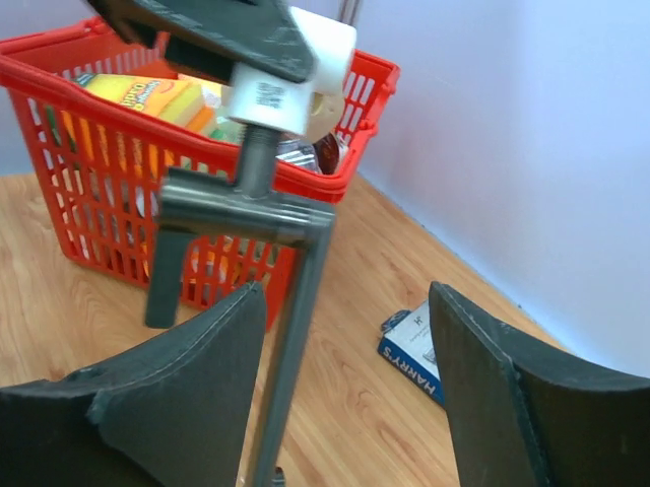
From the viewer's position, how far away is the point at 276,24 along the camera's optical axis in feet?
0.60

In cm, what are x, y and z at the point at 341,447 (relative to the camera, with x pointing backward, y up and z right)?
(-43.0, -20.2, 1.7)

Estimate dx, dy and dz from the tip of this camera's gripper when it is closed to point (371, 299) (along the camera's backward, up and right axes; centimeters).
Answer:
(-45.8, -6.2, 6.2)

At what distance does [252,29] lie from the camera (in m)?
0.18

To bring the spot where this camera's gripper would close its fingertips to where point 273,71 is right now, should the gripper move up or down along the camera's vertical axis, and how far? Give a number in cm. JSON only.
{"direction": "up", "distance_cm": 9.0}

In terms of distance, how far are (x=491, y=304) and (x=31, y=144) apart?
619 mm

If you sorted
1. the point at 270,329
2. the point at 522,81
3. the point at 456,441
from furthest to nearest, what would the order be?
the point at 522,81 → the point at 270,329 → the point at 456,441

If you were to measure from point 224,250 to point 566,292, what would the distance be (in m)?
0.51

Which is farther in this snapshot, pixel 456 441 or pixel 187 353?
pixel 456 441

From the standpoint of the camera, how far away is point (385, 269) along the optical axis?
2.192ft

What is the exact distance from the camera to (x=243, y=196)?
0.20 meters

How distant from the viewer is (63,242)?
0.49m

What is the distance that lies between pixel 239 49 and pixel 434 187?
0.65 metres

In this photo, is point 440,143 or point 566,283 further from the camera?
point 440,143

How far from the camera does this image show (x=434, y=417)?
1.583 feet

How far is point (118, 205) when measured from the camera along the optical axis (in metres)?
0.43

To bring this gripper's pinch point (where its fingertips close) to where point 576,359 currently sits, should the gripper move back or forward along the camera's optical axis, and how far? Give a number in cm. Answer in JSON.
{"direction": "back", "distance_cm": 7.1}

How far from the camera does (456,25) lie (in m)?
0.69

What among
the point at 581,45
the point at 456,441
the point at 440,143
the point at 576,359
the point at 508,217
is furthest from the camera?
the point at 440,143

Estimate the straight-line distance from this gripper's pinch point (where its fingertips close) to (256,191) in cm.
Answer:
7.5

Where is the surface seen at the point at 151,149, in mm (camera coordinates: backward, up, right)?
(-379, 80, -147)

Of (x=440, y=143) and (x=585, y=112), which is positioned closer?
(x=585, y=112)

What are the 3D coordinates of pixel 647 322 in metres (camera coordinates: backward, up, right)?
(-0.562, -0.107, 0.439)

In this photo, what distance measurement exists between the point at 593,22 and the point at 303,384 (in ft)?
1.91

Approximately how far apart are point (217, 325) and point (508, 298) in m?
0.68

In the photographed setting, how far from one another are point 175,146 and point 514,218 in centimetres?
53.3

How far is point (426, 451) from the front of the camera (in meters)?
0.45
